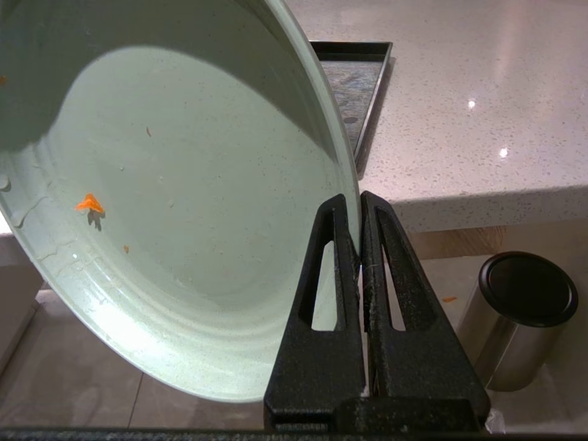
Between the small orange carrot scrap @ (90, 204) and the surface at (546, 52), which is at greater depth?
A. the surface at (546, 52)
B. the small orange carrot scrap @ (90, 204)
A.
